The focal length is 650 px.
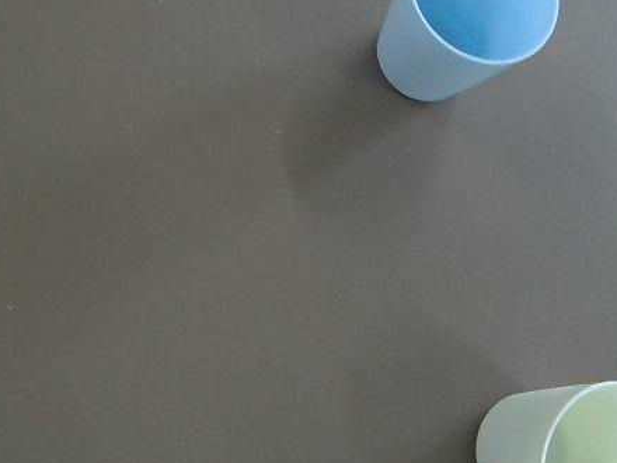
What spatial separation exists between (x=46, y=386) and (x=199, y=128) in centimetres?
14.3

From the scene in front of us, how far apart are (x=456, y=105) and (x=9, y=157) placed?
238 mm

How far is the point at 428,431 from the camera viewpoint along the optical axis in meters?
0.335

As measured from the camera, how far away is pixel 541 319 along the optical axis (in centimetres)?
35.8

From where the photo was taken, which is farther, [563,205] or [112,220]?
[563,205]

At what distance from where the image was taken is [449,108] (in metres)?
0.372

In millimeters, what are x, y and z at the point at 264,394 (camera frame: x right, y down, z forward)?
(-21, 80, 323)

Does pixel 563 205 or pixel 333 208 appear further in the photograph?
pixel 563 205

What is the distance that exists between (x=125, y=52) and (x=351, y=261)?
0.160 metres

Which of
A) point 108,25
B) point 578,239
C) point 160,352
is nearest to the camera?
point 160,352

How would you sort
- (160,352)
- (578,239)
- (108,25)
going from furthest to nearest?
(578,239), (108,25), (160,352)

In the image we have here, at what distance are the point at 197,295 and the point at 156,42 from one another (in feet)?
0.440

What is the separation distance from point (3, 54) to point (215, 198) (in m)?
0.125

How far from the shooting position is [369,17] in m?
0.373

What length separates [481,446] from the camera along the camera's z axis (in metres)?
0.329

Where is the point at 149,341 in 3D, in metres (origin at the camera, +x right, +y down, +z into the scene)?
(-0.076, 0.052, 0.317)

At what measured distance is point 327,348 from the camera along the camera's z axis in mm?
333

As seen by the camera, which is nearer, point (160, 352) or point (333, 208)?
point (160, 352)

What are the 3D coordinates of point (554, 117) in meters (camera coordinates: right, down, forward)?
(0.148, -0.069, 0.384)

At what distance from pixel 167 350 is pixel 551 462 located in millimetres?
210

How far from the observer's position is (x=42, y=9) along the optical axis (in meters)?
0.337

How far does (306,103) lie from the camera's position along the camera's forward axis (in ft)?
1.166

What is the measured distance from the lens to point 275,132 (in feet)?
1.144
